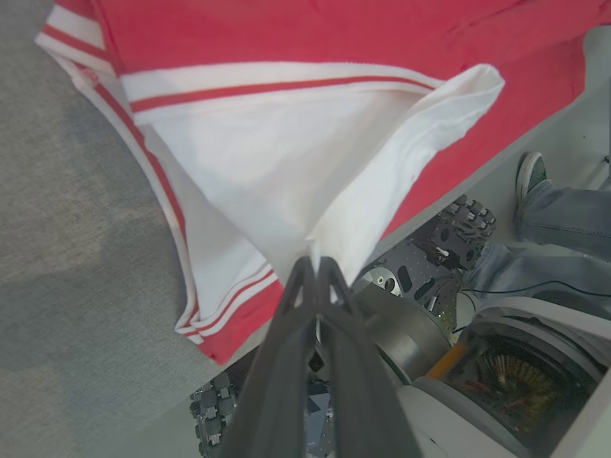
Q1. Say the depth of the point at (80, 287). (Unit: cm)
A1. 15.0 centimeters

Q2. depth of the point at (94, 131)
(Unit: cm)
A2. 13.3 centimeters

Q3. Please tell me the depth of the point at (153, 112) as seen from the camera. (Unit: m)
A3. 0.131 meters

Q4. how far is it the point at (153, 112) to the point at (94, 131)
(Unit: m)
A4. 0.026 meters

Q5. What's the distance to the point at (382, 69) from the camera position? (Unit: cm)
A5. 18.2 centimeters

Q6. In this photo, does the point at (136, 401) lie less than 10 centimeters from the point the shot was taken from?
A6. no

